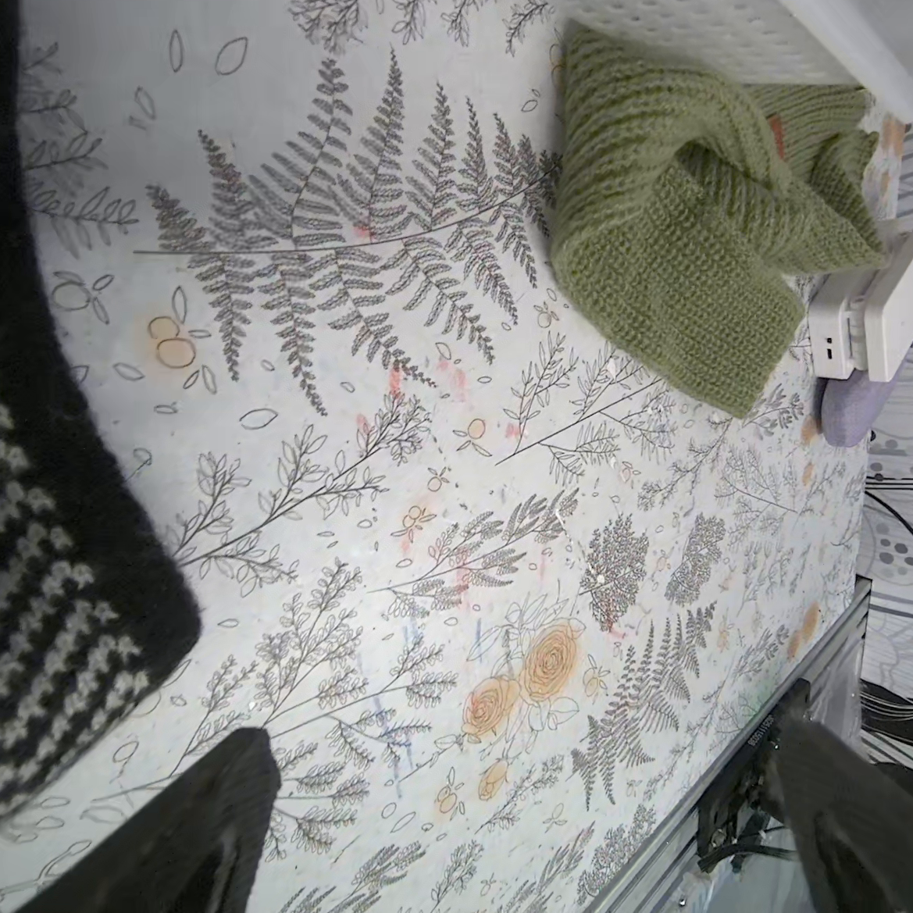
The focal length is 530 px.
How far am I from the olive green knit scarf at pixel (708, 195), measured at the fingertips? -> Around 244 mm to the olive green knit scarf at pixel (708, 195).
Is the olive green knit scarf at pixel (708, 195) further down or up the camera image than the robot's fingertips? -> In the camera image, the olive green knit scarf at pixel (708, 195) appears further up.
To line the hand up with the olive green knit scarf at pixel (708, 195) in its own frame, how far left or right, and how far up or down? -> In the gripper frame, pointing the fingers straight at the olive green knit scarf at pixel (708, 195) calls for a shift of 91 mm right and 75 mm up.
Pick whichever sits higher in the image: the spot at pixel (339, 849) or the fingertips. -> In the image, the fingertips appear higher than the spot at pixel (339, 849).
